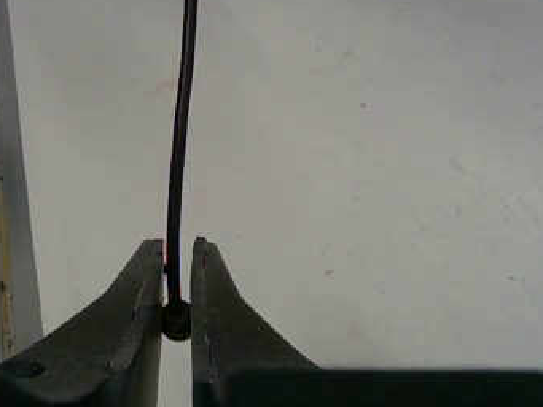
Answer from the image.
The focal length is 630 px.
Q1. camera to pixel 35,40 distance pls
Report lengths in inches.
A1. 18.0

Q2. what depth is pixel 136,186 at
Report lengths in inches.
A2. 13.2

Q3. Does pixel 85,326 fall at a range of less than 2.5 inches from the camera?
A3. no

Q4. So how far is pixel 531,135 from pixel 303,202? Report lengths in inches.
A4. 4.3

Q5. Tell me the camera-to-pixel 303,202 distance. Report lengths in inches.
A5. 11.9

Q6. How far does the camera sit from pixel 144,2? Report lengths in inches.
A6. 17.8

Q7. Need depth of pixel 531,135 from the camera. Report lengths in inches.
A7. 11.7

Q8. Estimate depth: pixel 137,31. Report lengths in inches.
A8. 16.9

